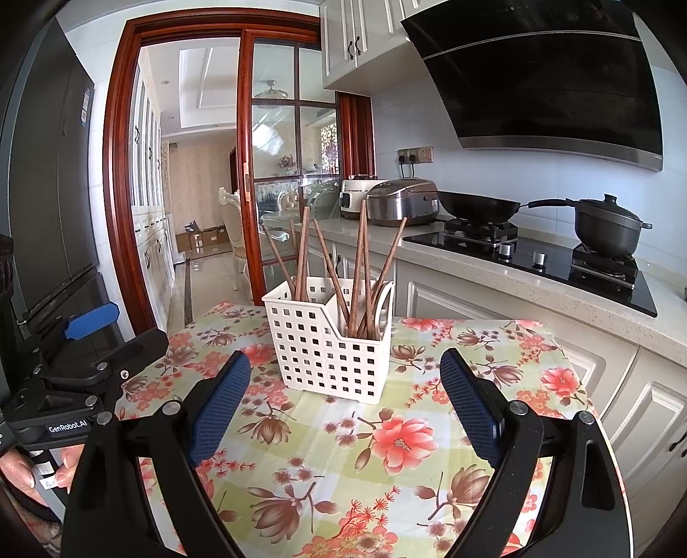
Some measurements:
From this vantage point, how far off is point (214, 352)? Approximately 0.456 m.
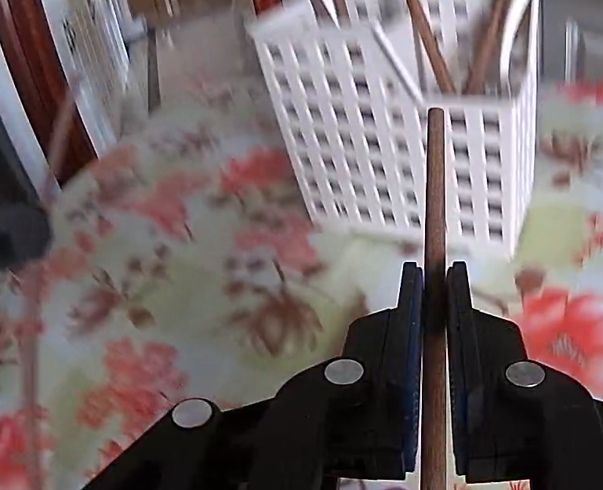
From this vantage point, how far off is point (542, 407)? Approximately 0.068 m.
